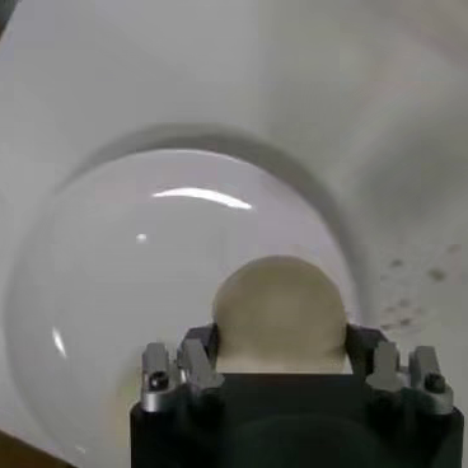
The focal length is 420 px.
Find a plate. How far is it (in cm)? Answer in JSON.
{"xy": [107, 256], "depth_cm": 38.0}
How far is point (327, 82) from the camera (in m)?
0.37
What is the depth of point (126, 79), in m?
0.36
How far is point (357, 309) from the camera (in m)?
0.40
